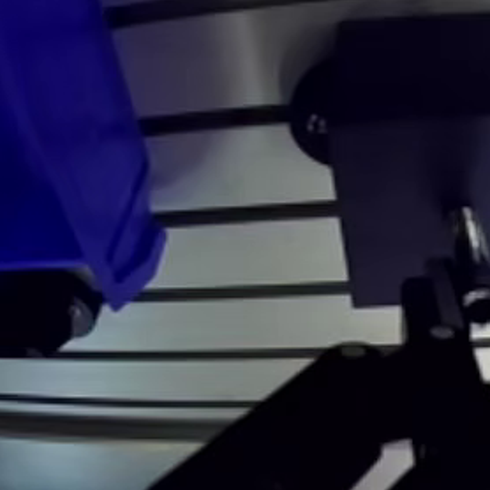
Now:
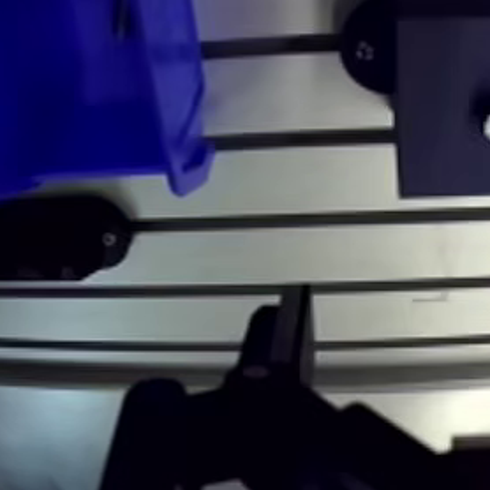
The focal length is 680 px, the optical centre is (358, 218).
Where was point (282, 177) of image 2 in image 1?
[246, 250]
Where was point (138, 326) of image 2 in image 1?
[119, 386]
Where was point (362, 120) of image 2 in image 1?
[320, 193]
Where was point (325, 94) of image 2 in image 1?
[279, 166]
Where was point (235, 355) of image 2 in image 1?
[220, 411]
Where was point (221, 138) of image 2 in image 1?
[173, 214]
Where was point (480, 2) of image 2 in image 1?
[434, 90]
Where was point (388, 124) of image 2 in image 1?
hidden
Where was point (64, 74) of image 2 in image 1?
[5, 154]
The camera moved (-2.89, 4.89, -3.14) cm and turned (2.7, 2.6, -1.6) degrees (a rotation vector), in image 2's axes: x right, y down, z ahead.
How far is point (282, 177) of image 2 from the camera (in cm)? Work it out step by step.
In image 1: (246, 250)
Lens distortion: small
Without the rotation = (246, 250) rotated by (-2.7, -2.6, 1.6) degrees = (212, 279)
Shift in y = 279 − 177 = 102 px
Pixels from centre = 279 − 218 = 61 px
Depth = (focal length × move down − pixels from centre × move ahead) / shift = (680 × 4.89 − 61 × (-3.14)) / 102 = (3325.2 − (-191.54)) / 102 = 3516.74 / 102 = 34.5 cm
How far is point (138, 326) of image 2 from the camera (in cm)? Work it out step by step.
In image 1: (119, 386)
Lens distortion: too large to triangulate
Depth ≈ 41.0 cm
